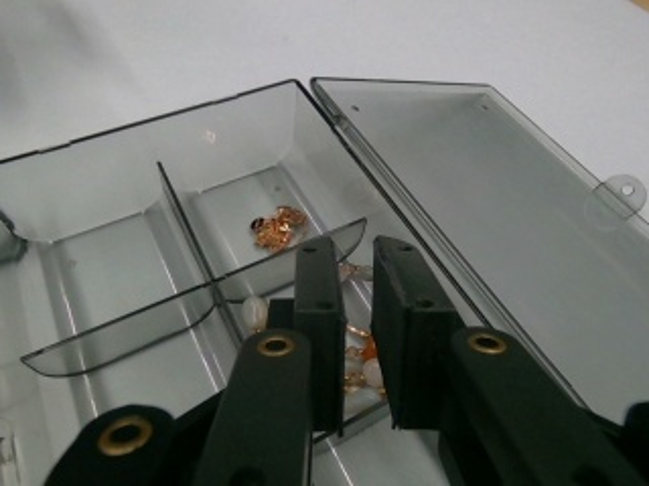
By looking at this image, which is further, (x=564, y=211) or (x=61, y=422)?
(x=564, y=211)

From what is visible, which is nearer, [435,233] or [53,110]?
[435,233]

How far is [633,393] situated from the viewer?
0.160m

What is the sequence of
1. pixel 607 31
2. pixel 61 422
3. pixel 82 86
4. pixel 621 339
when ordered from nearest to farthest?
pixel 61 422 → pixel 621 339 → pixel 82 86 → pixel 607 31

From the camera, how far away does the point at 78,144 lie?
0.146m

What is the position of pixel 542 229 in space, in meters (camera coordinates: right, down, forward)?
(0.098, -0.006, 0.200)

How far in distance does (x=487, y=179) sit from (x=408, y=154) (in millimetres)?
40

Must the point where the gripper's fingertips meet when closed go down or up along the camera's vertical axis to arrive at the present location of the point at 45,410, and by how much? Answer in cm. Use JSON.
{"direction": "down", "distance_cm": 4.8}

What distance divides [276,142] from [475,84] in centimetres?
13.4

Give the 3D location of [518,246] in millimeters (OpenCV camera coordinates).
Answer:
(84, 1, 194)

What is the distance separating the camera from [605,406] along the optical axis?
0.515 feet

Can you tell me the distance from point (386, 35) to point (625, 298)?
20.2cm

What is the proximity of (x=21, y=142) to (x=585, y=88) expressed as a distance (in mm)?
309

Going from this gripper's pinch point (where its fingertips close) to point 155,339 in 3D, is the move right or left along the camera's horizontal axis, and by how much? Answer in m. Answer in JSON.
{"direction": "left", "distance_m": 0.066}

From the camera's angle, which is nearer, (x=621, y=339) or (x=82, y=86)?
(x=621, y=339)

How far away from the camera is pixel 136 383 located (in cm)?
14.7

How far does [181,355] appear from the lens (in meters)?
0.154

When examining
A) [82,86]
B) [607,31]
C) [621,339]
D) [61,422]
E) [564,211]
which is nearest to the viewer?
[61,422]

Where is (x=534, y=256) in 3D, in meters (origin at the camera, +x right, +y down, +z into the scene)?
(0.091, 0.006, 0.192)

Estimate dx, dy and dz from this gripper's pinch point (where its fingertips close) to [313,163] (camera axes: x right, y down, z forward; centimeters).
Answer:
(-1.1, -4.1, 7.9)

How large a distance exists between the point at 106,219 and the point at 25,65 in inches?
5.04

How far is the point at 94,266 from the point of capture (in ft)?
0.559

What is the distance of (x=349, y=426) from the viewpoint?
138mm

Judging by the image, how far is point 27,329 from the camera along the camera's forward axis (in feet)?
0.513

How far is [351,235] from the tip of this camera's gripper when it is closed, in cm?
5.3

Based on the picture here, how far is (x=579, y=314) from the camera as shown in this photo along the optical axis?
0.177 meters

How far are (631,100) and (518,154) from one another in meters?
0.097
